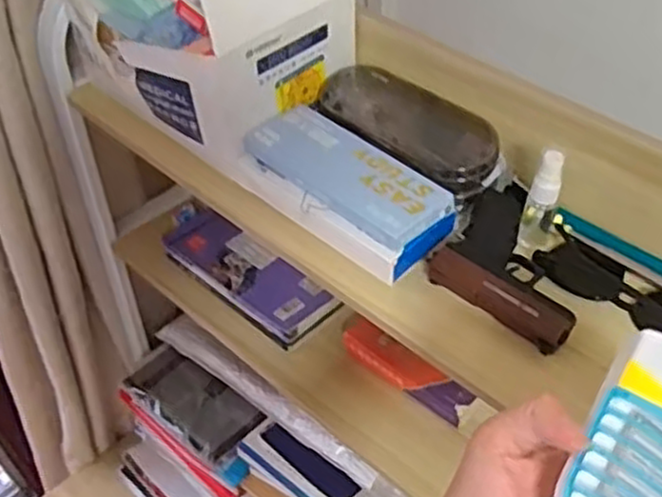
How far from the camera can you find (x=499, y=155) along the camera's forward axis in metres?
0.600

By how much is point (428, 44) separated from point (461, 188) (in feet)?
0.533

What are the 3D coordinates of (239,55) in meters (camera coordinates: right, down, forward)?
(-0.071, -0.149, 0.578)

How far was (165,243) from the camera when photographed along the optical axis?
0.880m

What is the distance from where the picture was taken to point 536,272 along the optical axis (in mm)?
537

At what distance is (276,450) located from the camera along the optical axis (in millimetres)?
895

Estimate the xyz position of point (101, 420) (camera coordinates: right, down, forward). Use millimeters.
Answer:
(-346, 259, 1136)

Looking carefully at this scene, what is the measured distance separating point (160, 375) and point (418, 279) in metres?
0.572

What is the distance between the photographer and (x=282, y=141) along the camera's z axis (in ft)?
2.041

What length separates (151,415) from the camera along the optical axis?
3.257 feet

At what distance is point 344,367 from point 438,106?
0.285 metres

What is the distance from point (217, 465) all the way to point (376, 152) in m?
0.510

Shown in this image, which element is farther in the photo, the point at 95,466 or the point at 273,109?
the point at 95,466

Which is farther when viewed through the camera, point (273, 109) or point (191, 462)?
point (191, 462)

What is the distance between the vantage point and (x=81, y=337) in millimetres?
992

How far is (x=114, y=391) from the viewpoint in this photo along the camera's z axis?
1.100 meters

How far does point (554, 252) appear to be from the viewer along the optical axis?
574 mm

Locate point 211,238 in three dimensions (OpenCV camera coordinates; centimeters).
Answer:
(-13.7, -1.2, 86.3)

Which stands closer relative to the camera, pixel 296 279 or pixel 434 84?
pixel 434 84

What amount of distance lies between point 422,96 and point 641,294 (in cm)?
25.0

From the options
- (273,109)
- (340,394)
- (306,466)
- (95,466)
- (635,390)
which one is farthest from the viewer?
(95,466)

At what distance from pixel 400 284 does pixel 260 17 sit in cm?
23.3

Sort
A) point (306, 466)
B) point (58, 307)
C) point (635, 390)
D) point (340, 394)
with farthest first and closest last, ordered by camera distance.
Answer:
1. point (58, 307)
2. point (306, 466)
3. point (340, 394)
4. point (635, 390)
